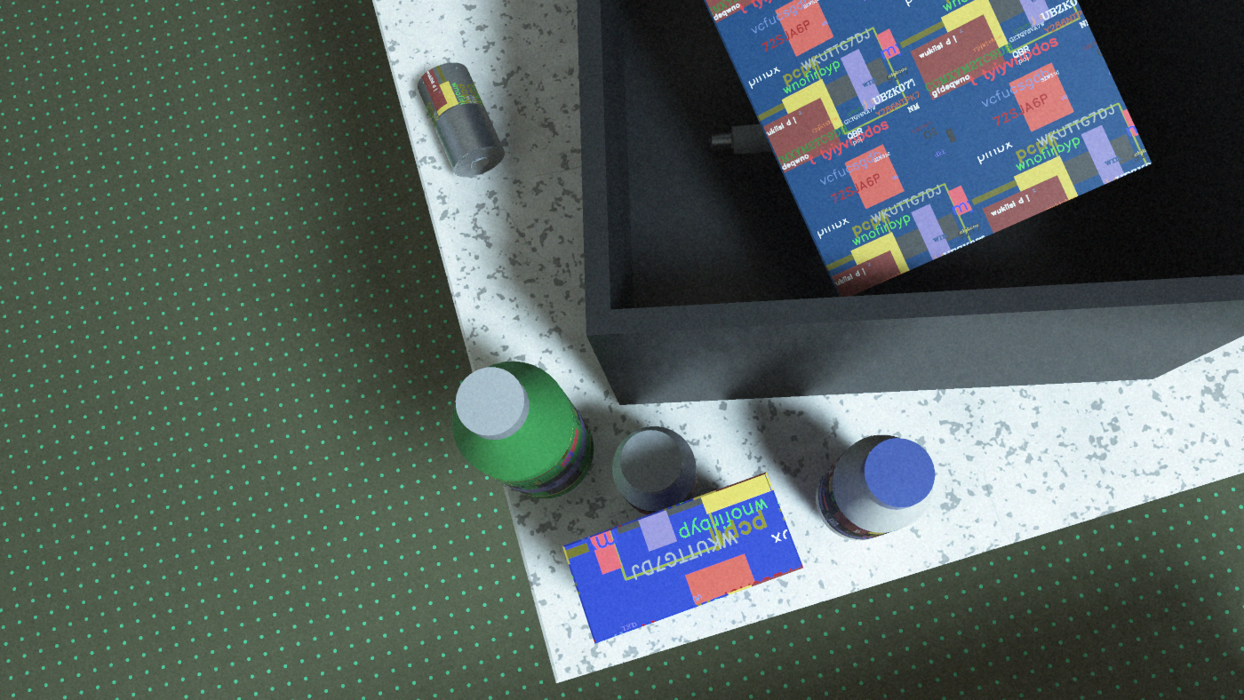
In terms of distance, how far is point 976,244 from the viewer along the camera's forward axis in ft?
2.005

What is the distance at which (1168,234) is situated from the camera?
1.762 feet

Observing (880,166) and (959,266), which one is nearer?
(880,166)

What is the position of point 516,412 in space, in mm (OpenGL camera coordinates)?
(-45, -27, -452)

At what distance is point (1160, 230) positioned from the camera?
54.6cm

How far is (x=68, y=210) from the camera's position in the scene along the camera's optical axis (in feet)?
4.827

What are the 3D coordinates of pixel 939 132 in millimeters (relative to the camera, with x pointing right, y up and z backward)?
(150, 103, -499)

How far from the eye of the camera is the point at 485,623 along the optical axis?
1.298m

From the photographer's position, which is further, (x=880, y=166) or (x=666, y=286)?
(x=666, y=286)

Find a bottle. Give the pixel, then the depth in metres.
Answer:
[875, 488], 0.454 metres

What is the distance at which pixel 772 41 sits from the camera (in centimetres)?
51.6

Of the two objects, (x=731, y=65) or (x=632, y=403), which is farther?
(x=731, y=65)

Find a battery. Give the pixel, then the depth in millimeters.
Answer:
(460,119), 622 millimeters

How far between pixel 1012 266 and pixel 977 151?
134 mm

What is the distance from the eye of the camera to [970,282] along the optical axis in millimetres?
606

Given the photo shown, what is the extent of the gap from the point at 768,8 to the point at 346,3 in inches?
45.18

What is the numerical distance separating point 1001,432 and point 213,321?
112.8 centimetres

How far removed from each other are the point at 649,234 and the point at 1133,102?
0.902 feet

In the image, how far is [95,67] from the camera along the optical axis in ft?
4.984
